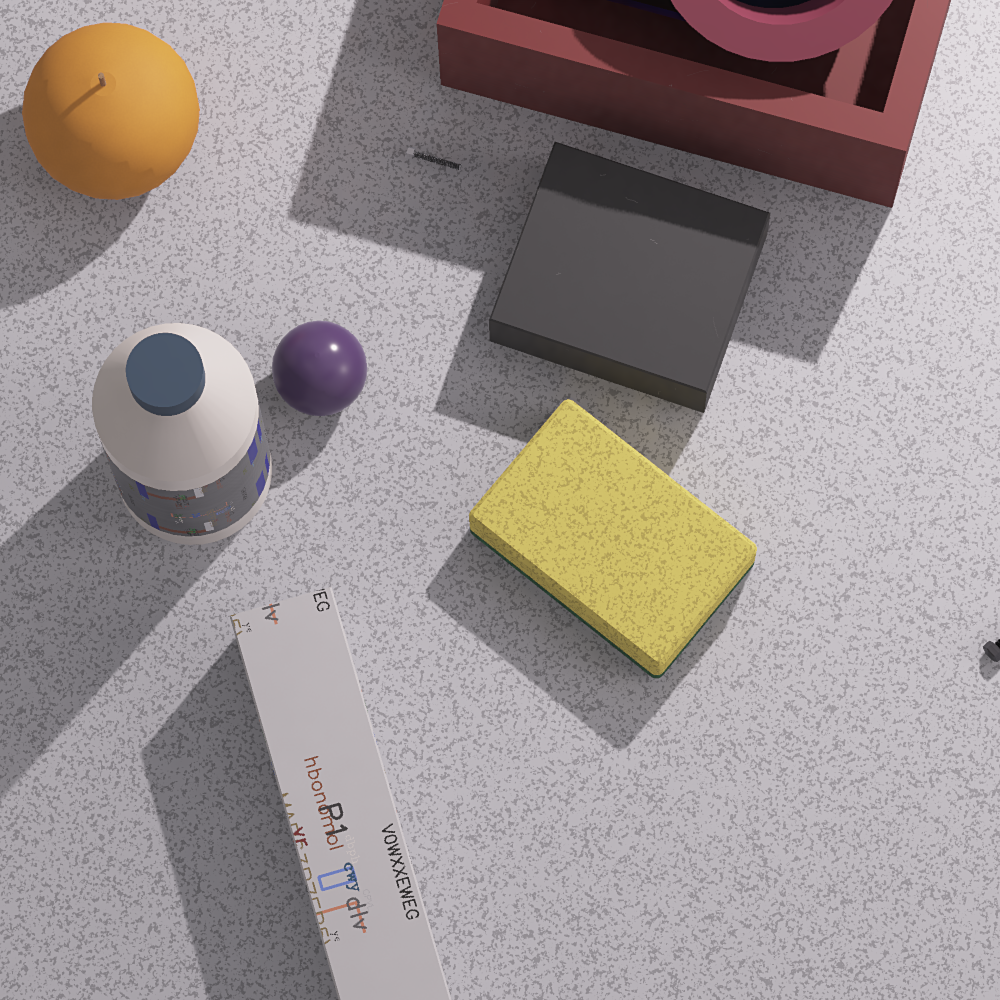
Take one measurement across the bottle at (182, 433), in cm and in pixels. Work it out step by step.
Actual span ~ 6.4 cm
Opposite edges: (105, 453), (261, 414)
Apparent span = sqrt((261 - 105)**2 + (453 - 414)**2) = 161 px
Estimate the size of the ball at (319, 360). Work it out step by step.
Actual span ~ 3.9 cm
Opposite edges: (319, 321), (319, 415)
Apparent span = 415 - 321 = 94 px
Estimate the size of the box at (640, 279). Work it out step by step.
Actual span ~ 9.7 cm
Opposite edges: (519, 239), (739, 313)
Apparent span = sqrt((739 - 519)**2 + (313 - 239)**2) = 232 px
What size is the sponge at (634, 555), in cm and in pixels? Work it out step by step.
Actual span ~ 10.4 cm
Opposite edges: (514, 460), (711, 616)
Apparent span = sqrt((711 - 514)**2 + (616 - 460)**2) = 251 px
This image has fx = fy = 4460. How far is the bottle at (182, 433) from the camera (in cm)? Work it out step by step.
Distance from the camera = focal length * actual span / apparent span = 4460 * 6.4 / 161 = 177.3 cm
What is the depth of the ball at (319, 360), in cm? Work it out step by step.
Distance from the camera = focal length * actual span / apparent span = 4460 * 3.9 / 94 = 185.0 cm
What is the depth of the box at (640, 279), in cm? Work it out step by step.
Distance from the camera = focal length * actual span / apparent span = 4460 * 9.7 / 232 = 186.5 cm
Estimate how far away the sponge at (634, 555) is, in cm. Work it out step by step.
Distance from the camera = focal length * actual span / apparent span = 4460 * 10.4 / 251 = 184.8 cm
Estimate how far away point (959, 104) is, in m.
1.904
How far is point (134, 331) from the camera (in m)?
1.883
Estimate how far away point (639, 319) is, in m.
1.848
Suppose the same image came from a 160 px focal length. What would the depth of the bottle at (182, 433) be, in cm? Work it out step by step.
Distance from the camera = focal length * actual span / apparent span = 160 * 6.4 / 161 = 6.4 cm
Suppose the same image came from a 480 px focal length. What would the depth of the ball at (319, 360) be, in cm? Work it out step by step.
Distance from the camera = focal length * actual span / apparent span = 480 * 3.9 / 94 = 19.9 cm
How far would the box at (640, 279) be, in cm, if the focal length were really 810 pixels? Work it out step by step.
Distance from the camera = focal length * actual span / apparent span = 810 * 9.7 / 232 = 33.9 cm
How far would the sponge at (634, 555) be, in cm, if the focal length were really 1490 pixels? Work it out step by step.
Distance from the camera = focal length * actual span / apparent span = 1490 * 10.4 / 251 = 61.7 cm
